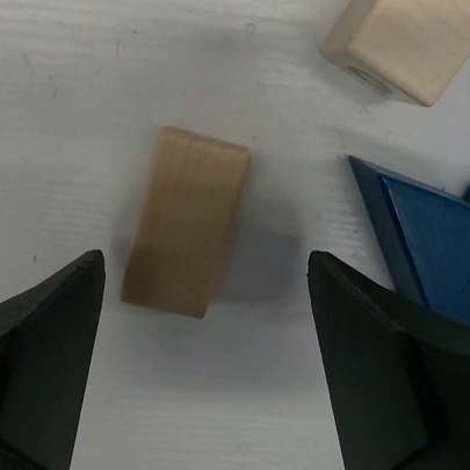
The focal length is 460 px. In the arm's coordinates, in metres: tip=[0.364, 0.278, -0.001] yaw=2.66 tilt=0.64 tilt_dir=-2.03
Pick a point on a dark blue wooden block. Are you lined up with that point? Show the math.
Dark blue wooden block: pixel (465, 255)
Going straight down, the gripper lands at: (209, 253)
Error right in the picture ≈ 0.078 m
Error up in the picture ≈ 0.004 m
Picture right, in the arm's axes = (cos(yaw), sin(yaw)) = (cos(2.66), sin(2.66)) = (-0.886, 0.463)
Picture up, in the arm's axes = (-sin(yaw), cos(yaw)) = (-0.463, -0.886)
Move = error right * picture right + error up * picture up = 0.078 * (-0.886, 0.463) + 0.004 * (-0.463, -0.886) = (-0.071, 0.033) m
New position = tip + move = (0.364, 0.278) + (-0.071, 0.033) = (0.293, 0.311) m
Length of the move = sqrt((-0.071)^2 + 0.033^2) = 0.078 m
Lined up (within 0.02 m)? 0.078 >= 0.02, so no
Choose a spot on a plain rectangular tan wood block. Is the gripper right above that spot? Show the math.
Plain rectangular tan wood block: pixel (197, 171)
Going straight down, the gripper lands at: (209, 253)
Error right in the picture ≈ -0.003 m
Error up in the picture ≈ 0.028 m
Picture right, in the arm's axes = (cos(yaw), sin(yaw)) = (cos(2.66), sin(2.66)) = (-0.886, 0.463)
Picture up, in the arm's axes = (-sin(yaw), cos(yaw)) = (-0.463, -0.886)
Move = error right * picture right + error up * picture up = -0.003 * (-0.886, 0.463) + 0.028 * (-0.463, -0.886) = (-0.010, -0.026) m
New position = tip + move = (0.364, 0.278) + (-0.010, -0.026) = (0.354, 0.252) m
Length of the move = sqrt((-0.010)^2 + (-0.026)^2) = 0.028 m
Lined up (within 0.02 m)? 0.028 >= 0.02, so no
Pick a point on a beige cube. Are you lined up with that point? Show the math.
Beige cube: pixel (414, 22)
Going straight down, the gripper lands at: (209, 253)
Error right in the picture ≈ 0.052 m
Error up in the picture ≈ 0.069 m
Picture right, in the arm's axes = (cos(yaw), sin(yaw)) = (cos(2.66), sin(2.66)) = (-0.886, 0.463)
Picture up, in the arm's axes = (-sin(yaw), cos(yaw)) = (-0.463, -0.886)
Move = error right * picture right + error up * picture up = 0.052 * (-0.886, 0.463) + 0.069 * (-0.463, -0.886) = (-0.078, -0.037) m
New position = tip + move = (0.364, 0.278) + (-0.078, -0.037) = (0.286, 0.241) m
Length of the move = sqrt((-0.078)^2 + (-0.037)^2) = 0.086 m
Lined up (within 0.02 m)? 0.086 >= 0.02, so no
